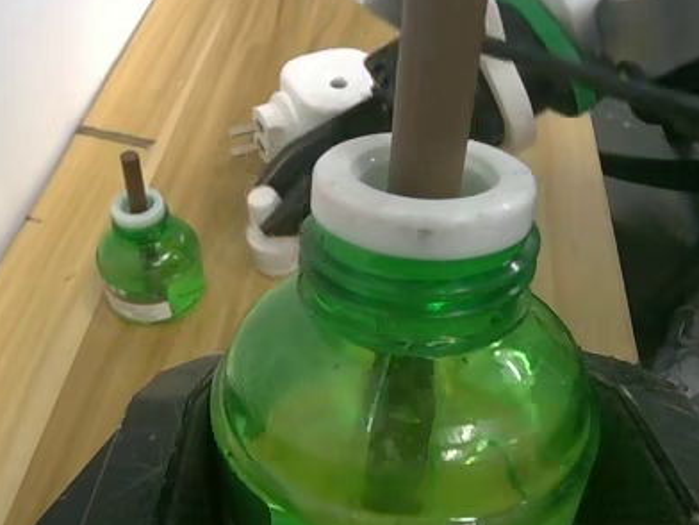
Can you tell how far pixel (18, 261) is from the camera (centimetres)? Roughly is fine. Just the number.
32
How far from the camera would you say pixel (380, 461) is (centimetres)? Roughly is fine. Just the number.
7
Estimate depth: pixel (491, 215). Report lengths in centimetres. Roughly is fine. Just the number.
6
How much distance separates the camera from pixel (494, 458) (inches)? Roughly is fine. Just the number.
3
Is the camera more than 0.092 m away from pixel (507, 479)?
No.
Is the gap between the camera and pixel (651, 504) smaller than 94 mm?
Yes.
